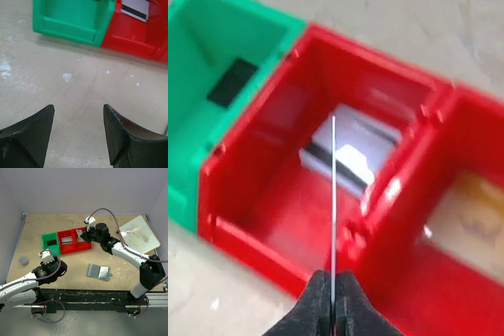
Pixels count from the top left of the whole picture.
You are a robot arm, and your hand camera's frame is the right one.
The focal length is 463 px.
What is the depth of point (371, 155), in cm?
38.0
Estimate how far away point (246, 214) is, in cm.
38.2
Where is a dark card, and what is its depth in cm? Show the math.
Position in the image: (230, 82)
Edge pixels: (215, 104), (248, 61)
Size in the image = sqrt((248 - 215)**2 + (104 - 61)**2) = 54 px
True size ~ 5.1 cm
Depth = focal length * true size / size in the image = 463 * 5.1 / 54 = 43.7 cm
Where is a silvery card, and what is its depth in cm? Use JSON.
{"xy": [357, 148], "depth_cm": 38.5}
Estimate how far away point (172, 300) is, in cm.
37.7
